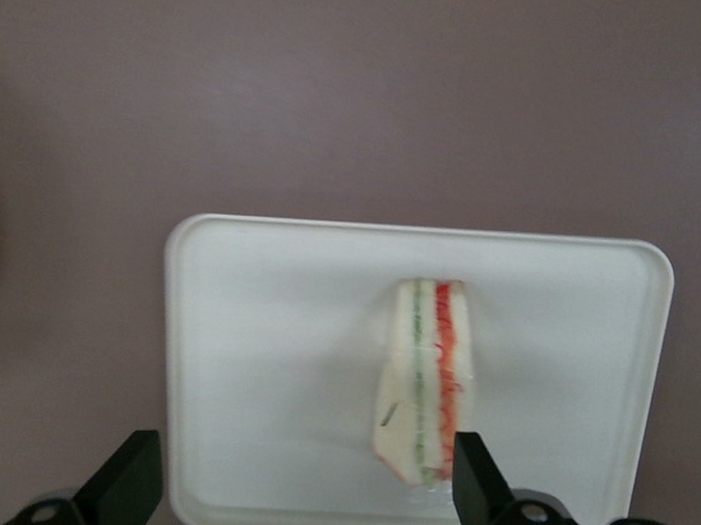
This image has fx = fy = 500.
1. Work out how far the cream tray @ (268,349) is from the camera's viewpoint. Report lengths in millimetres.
About 385 mm
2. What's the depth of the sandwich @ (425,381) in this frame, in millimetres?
About 326 mm
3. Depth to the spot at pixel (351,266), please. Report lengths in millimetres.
About 373 mm
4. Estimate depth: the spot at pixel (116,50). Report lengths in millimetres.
About 350 mm
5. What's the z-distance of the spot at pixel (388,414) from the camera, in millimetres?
About 347 mm
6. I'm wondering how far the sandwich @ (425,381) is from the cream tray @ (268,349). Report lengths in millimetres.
About 128 mm
